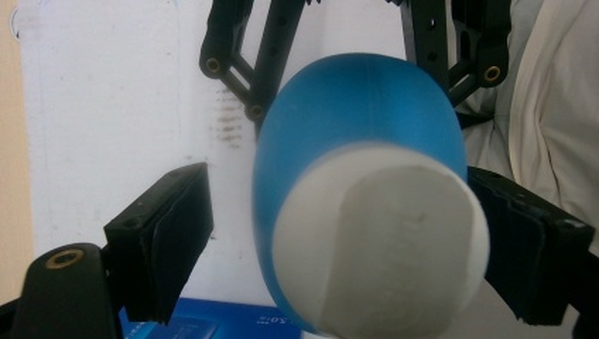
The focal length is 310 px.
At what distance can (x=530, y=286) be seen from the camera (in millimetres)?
70

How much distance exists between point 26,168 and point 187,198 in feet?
1.531

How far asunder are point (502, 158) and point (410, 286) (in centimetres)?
48.2

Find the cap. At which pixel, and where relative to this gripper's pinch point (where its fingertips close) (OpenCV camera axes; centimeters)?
(382, 240), offset (1.0, 1.0, -4.0)

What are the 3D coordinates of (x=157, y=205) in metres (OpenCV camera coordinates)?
(-0.036, 0.009, 0.078)

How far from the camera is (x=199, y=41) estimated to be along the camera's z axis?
0.360 meters

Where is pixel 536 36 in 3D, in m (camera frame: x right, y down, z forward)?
(0.321, -0.182, 0.413)

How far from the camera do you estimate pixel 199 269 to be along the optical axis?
38.9 cm

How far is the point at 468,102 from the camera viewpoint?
1.617ft

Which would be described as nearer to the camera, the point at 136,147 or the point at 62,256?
the point at 62,256

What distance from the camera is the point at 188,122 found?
37.1 centimetres

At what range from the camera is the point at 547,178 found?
416 mm

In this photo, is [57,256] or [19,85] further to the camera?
[19,85]

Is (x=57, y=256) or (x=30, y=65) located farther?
(x=30, y=65)

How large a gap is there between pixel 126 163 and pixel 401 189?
1.290 feet

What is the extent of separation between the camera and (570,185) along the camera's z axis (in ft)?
1.318

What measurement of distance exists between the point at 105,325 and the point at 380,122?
0.251ft

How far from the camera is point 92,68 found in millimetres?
373
